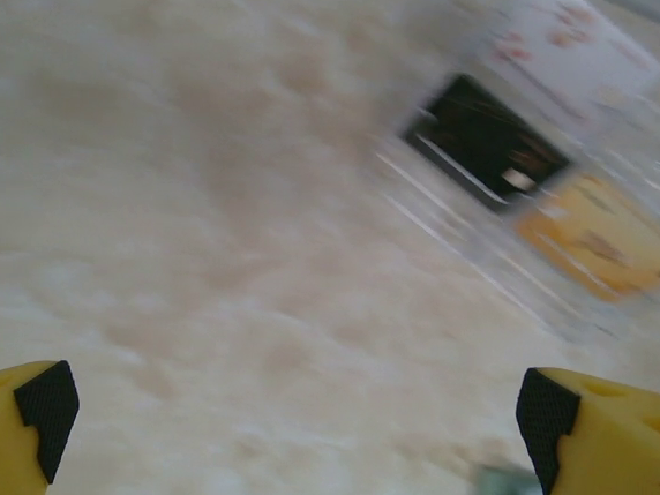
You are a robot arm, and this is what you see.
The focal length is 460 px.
The physical length of the dark card at pixel (486, 143) comes to roughly 87 mm.
Measured from the camera, the white card at pixel (561, 39) is 254 mm away.
The dark card at pixel (486, 143) is roughly 51 mm across.
The z-distance from the camera to the gold-orange card at pixel (595, 235) is 281 mm.
